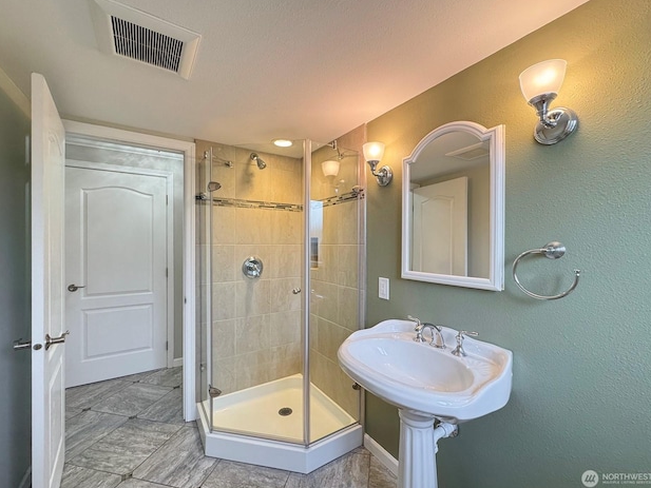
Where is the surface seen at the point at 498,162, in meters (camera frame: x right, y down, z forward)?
(0.74, -0.34, 1.19)

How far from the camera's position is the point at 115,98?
160cm

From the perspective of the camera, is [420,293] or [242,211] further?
[242,211]

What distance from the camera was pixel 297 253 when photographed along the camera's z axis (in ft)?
8.52

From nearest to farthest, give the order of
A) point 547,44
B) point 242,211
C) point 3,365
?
point 547,44
point 3,365
point 242,211

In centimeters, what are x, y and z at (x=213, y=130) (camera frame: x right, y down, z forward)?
(-81, -82, 204)

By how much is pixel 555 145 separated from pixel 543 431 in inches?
42.5

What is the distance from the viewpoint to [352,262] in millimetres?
2055

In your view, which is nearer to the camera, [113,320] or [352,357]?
[352,357]

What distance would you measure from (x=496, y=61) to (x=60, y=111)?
2.43 meters

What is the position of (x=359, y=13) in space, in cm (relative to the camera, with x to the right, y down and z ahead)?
(12, -82, 100)

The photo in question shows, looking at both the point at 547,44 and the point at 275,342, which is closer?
the point at 547,44

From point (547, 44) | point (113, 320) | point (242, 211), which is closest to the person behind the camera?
point (547, 44)

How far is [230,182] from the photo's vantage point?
2327mm

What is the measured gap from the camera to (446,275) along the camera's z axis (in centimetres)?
140

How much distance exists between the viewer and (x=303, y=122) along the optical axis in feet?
6.30

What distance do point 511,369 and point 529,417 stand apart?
0.19 m

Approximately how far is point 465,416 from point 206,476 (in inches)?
63.7

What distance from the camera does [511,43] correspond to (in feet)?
3.81

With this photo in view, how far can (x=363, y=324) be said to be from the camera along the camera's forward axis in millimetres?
1962

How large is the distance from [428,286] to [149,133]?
217 cm

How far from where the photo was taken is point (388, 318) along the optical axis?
1762 millimetres

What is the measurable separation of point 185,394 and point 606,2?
313 centimetres
